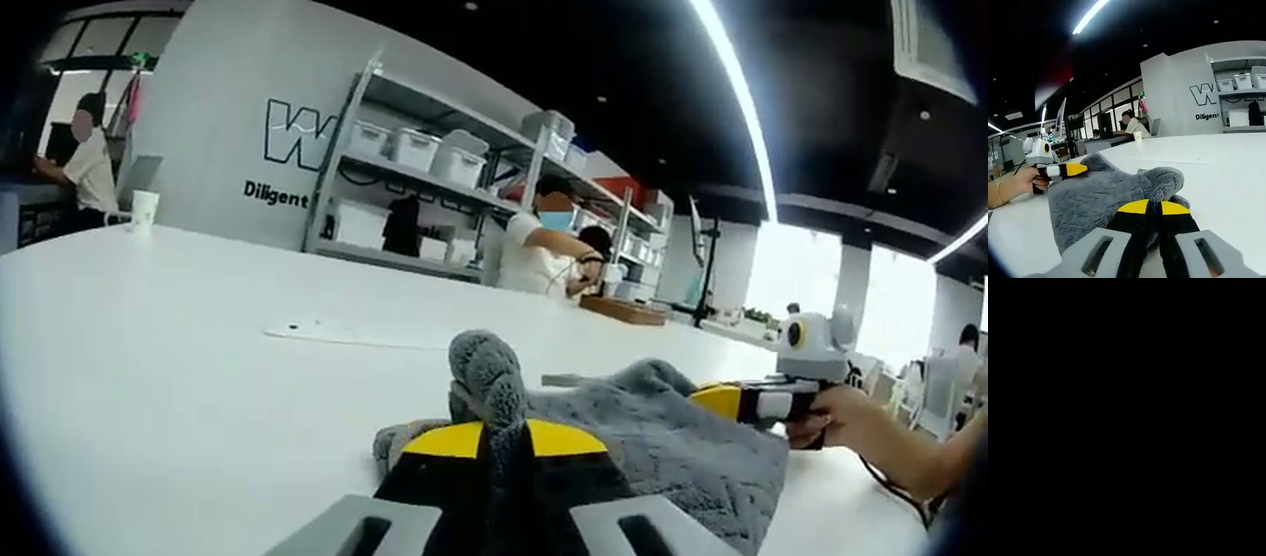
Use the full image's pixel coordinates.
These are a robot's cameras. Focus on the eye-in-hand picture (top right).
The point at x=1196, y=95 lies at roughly 215.2 centimetres from the camera.
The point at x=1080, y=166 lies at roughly 25.3 centimetres from the camera.
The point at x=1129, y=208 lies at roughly 8.7 centimetres from the camera.
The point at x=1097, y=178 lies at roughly 22.9 centimetres from the camera.
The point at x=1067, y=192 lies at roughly 17.1 centimetres from the camera.
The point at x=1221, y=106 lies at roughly 181.0 centimetres from the camera.
